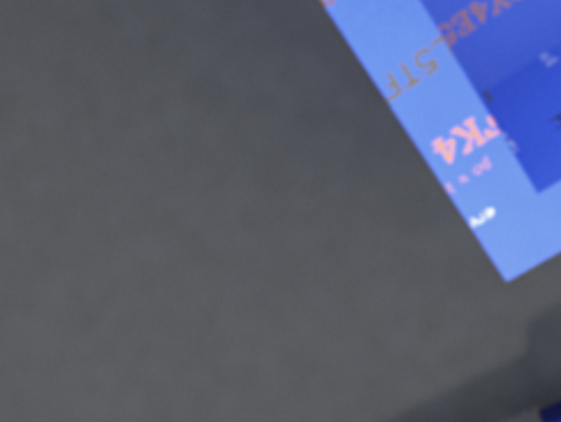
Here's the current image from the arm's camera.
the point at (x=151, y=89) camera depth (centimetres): 10
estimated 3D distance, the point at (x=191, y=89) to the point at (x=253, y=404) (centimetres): 5
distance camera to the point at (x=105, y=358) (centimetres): 11
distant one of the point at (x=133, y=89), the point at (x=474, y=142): point at (x=133, y=89)
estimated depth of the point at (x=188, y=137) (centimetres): 10
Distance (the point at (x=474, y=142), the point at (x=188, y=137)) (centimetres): 4
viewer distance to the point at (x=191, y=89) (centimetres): 10
